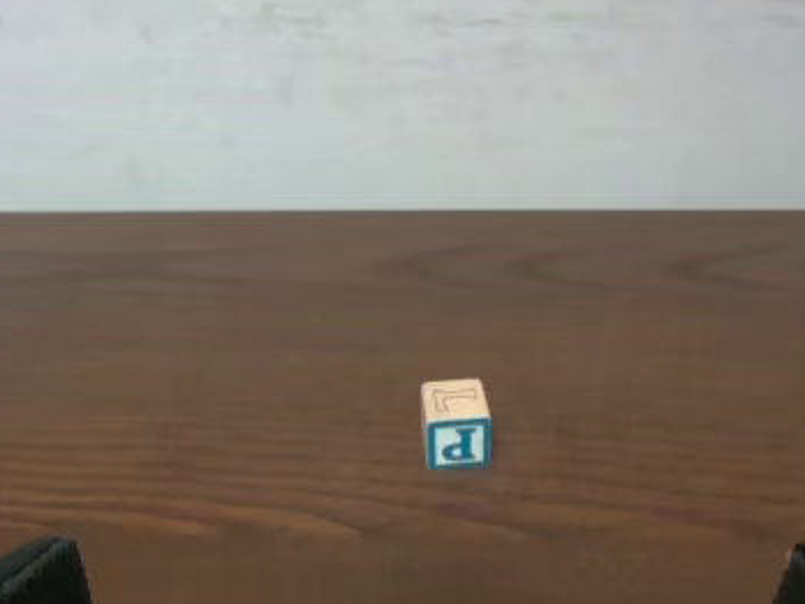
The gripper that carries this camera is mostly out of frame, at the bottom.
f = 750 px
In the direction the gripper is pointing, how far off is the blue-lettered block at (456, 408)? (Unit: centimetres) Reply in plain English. Measured along the approach axis, the fingertips are short of the blue-lettered block at (456, 408) by 22.3 cm.
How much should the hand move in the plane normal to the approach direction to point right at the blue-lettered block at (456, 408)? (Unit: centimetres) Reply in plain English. The alignment correction needed for the blue-lettered block at (456, 408) in the gripper frame is 1.5 cm to the right and 12.0 cm down.
